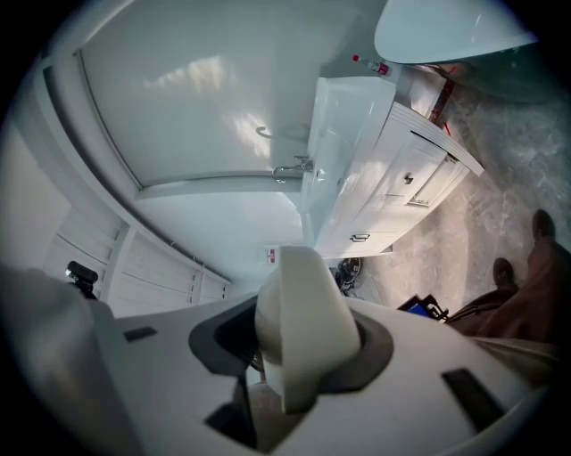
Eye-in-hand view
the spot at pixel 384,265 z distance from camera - 1158 millimetres
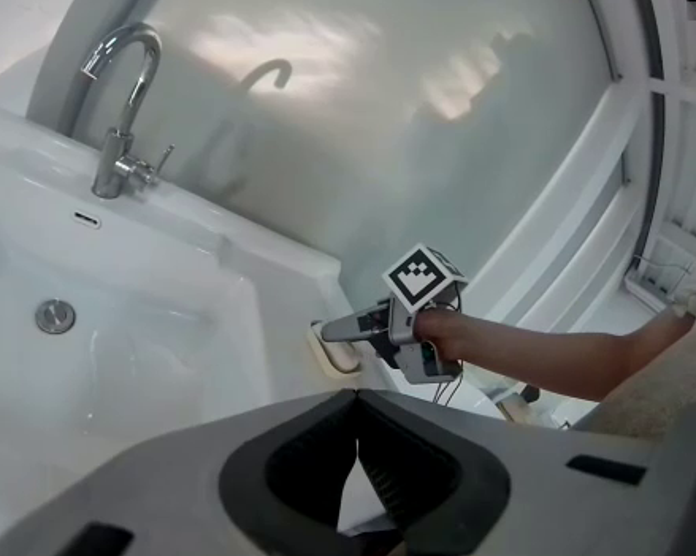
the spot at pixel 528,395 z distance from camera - 1785 millimetres
